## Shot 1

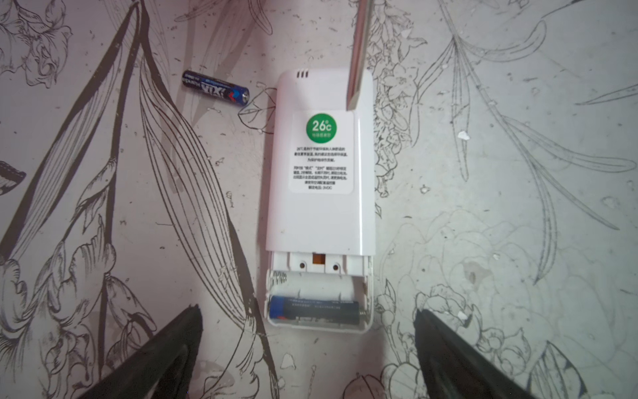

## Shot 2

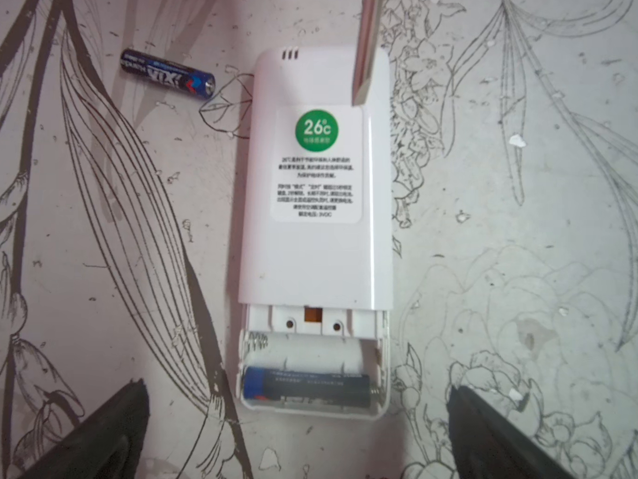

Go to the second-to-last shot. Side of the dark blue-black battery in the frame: left.
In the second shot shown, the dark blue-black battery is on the left.
